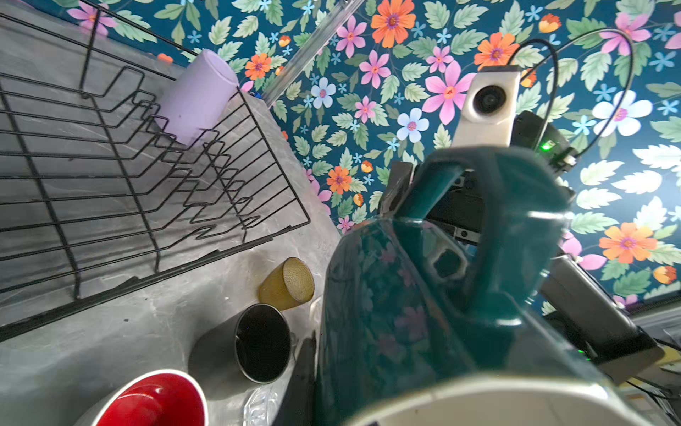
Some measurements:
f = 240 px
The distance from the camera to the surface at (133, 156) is thirty-six centimetres.
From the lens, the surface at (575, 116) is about fifty-four centimetres away.
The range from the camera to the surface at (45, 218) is twenty-five centimetres.
